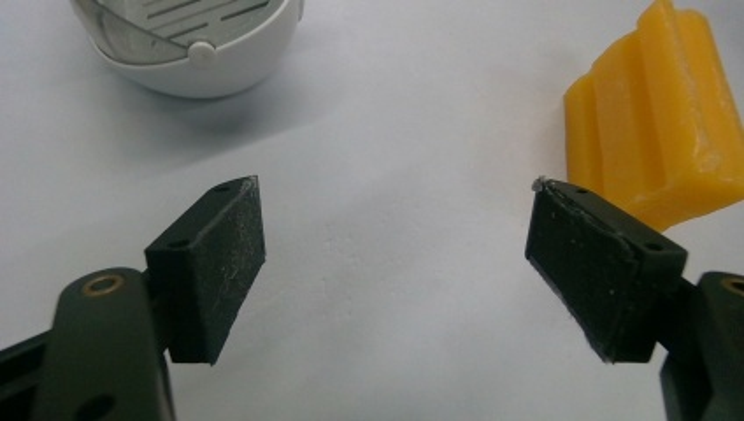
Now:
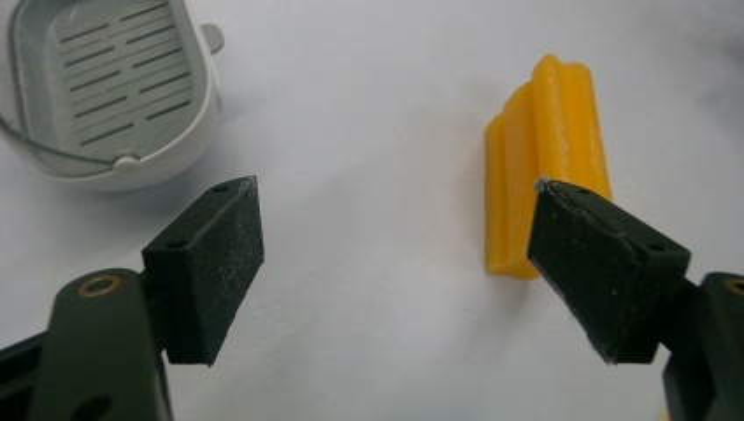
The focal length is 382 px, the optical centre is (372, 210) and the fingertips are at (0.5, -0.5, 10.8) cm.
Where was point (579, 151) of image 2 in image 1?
[707, 96]
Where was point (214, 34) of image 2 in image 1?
out of view
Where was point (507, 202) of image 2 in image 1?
[602, 161]
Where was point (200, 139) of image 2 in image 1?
[275, 48]
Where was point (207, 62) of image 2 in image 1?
out of view
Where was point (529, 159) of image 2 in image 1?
[635, 111]
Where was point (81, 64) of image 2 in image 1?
out of view
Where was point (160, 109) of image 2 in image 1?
[237, 10]
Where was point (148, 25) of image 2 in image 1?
out of view
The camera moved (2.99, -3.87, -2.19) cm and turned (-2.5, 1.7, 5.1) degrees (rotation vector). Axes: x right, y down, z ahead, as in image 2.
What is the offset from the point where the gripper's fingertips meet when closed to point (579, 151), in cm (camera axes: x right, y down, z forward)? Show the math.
Match in image 1: (707, 96)
Lens distortion: small
With the camera's turn undone = (707, 96) rotated by (2.5, -1.7, -5.1) degrees = (680, 52)
Disparity in x = 680 - 579 = 101 px
Pixels from centre = 680 - 372 = 308 px
Depth = (focal length * move right - pixels from centre * move ahead) / disparity = (382 * 2.99 - 308 * (-2.19)) / 101 = (1142.18 - (-674.52)) / 101 = 1816.7 / 101 = 18.0 cm
Right of the camera = (x - centre x) * depth / focal length = (579 - 372) * 18.0 / 382 = 9.8 cm
Down from the camera = (y - centre y) * depth / focal length = (151 - 210) * 18.0 / 382 = -2.8 cm
From the fingertips = (right, down, depth) - fingertips = (9.8, -2.8, 18.0) - (0.5, -0.5, 10.8) = (9.3, -2.3, 7.2) cm
Would the fingertips close on that exact spot? no
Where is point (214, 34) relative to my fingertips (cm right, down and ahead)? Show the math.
Match in image 1: out of view, so can't triangulate
Depth by eye: about 18.9 cm
Right of the camera = (x - centre x) * depth / focal length = (214 - 372) * 18.9 / 382 = -7.8 cm
Down from the camera = (y - centre y) * depth / focal length = (34 - 210) * 18.9 / 382 = -8.7 cm
From the fingertips = (right, down, depth) - fingertips = (-7.8, -8.7, 18.9) - (0.5, -0.5, 10.8) = (-8.3, -8.2, 8.1) cm
Would the fingertips close on that exact spot? no
